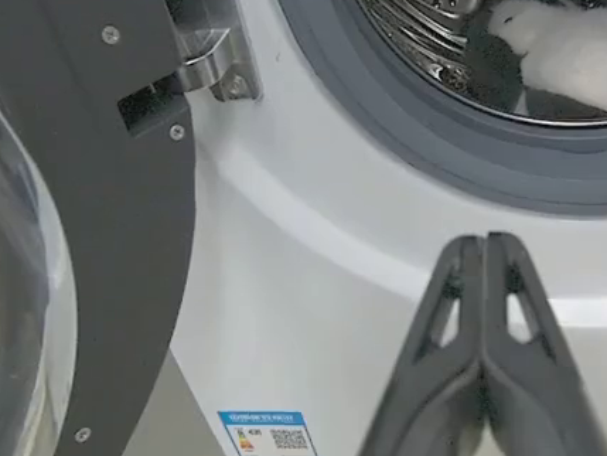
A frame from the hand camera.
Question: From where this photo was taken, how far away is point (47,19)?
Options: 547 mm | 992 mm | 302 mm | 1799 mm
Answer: 302 mm

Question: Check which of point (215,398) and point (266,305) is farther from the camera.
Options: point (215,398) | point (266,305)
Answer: point (215,398)

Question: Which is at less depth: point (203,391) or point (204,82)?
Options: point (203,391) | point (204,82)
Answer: point (204,82)

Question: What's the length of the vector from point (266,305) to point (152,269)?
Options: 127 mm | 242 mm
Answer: 127 mm

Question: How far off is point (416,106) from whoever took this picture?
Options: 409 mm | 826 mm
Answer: 409 mm

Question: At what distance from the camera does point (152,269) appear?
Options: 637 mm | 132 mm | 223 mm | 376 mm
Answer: 376 mm

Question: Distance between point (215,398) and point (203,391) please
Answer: 12 mm

